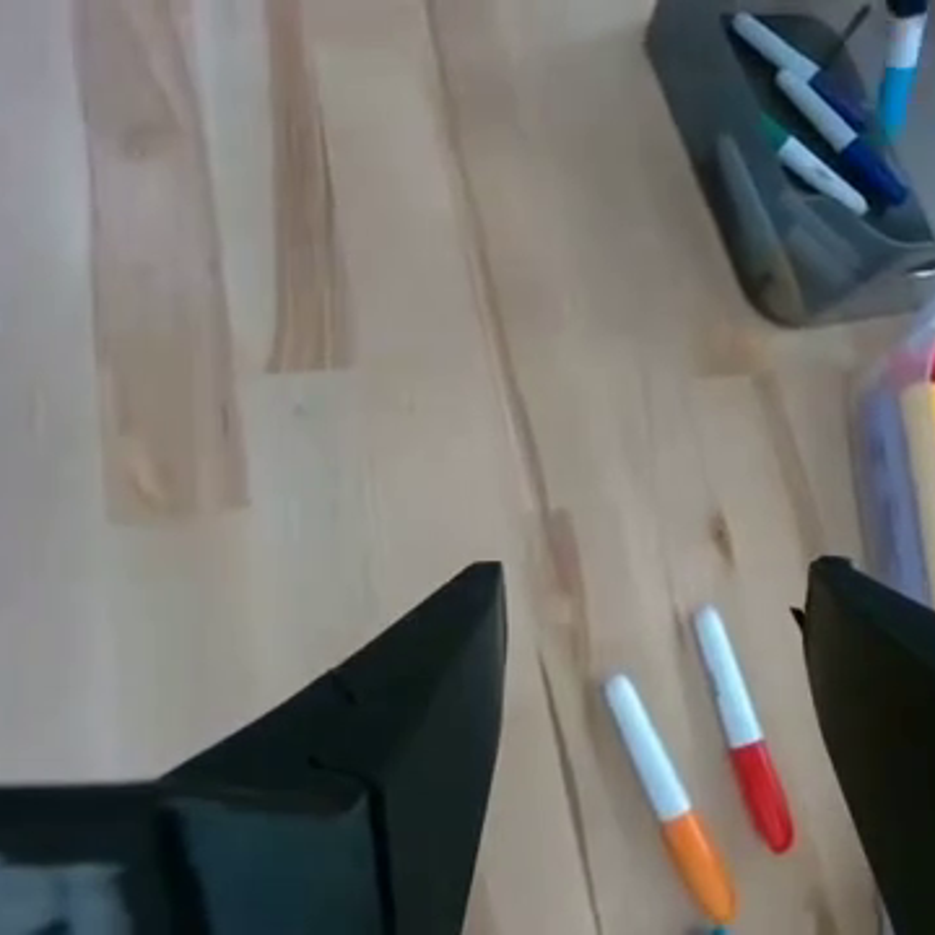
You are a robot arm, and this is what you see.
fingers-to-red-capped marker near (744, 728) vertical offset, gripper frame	Down 139 millimeters.
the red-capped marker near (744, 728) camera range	304 millimeters.
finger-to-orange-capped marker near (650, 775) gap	200 millimeters.
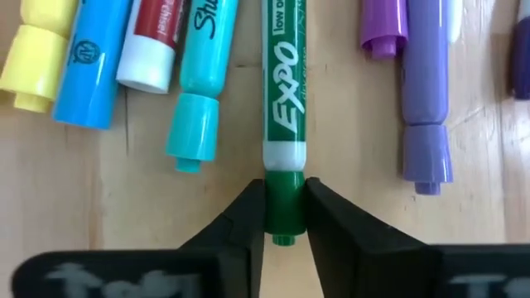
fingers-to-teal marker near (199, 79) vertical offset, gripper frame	Up 45 millimeters.
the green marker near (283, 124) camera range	96 millimeters.
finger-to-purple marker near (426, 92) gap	67 millimeters.
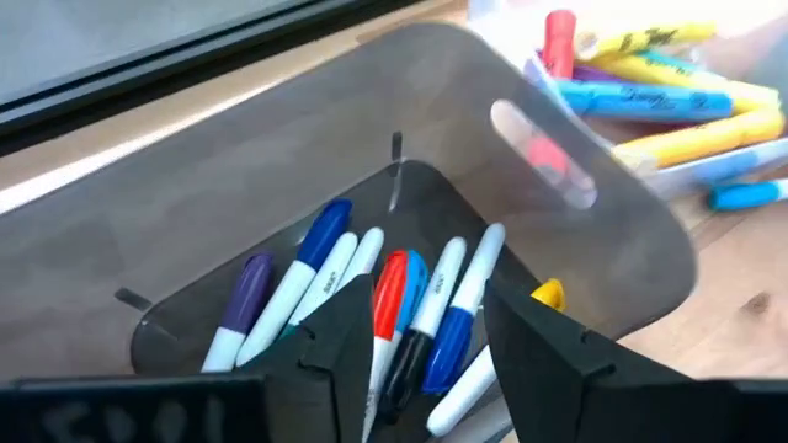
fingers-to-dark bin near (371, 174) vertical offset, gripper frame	Up 6 millimeters.
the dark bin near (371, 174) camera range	221 millimeters.
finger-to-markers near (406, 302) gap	70 millimeters.
